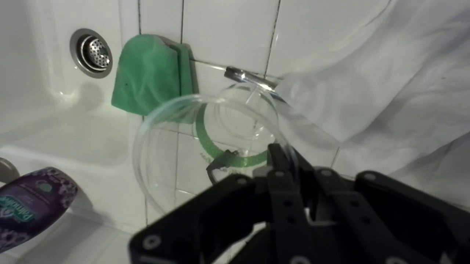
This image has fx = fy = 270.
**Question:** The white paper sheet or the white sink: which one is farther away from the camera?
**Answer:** the white sink

